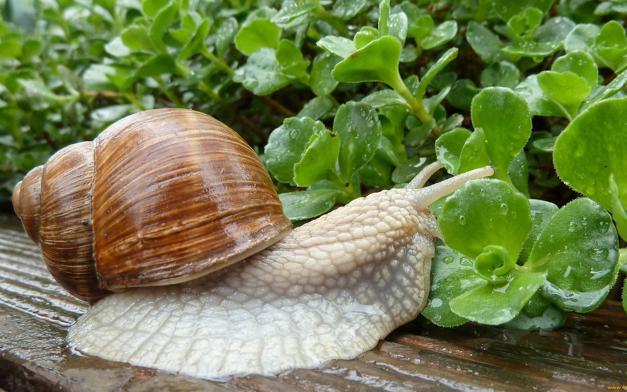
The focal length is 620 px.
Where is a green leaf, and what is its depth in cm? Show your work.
Position in the image: (577, 256)
Endpoints: (570, 310), (583, 198)
Size in pixels = √((583 − 570)² + (310 − 198)²) = 113 px
Physical size ≈ 1.5 cm
Depth = focal length × physical size / size in pixels = 620 × 1.5 / 113 = 8.2 cm
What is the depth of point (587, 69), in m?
0.097
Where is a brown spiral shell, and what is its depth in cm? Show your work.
Position in the image: (150, 203)
Endpoints: (22, 222), (272, 184)
Size in pixels = √((272 − 22)² + (222 − 184)²) = 253 px
Physical size ≈ 4.3 cm
Depth = focal length × physical size / size in pixels = 620 × 4.3 / 253 = 10.5 cm
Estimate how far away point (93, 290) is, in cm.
10.8
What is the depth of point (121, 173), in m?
0.105
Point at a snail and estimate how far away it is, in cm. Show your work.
Position in the image: (281, 292)
Endpoints: (70, 345), (491, 172)
Size in pixels = √((491 − 70)² + (345 − 172)²) = 455 px
Physical size ≈ 7.6 cm
Depth = focal length × physical size / size in pixels = 620 × 7.6 / 455 = 10.4 cm
